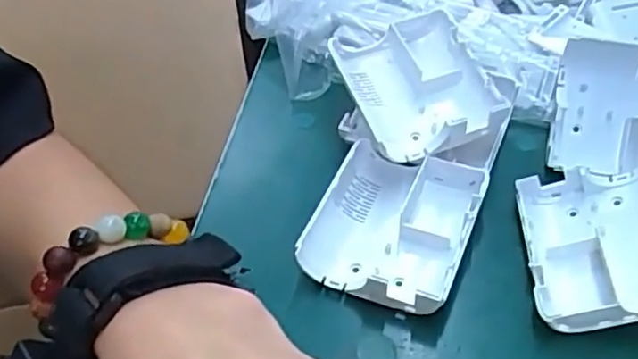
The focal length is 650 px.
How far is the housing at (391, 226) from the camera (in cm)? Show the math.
Edge pixels: (320, 200), (465, 249)
Physical size ≈ 7.1 cm
Size in the image = sqrt((465 - 320)^2 + (249 - 200)^2) = 153 px
Depth = focal length * physical size / size in the image = 650 * 7.1 / 153 = 30.2 cm
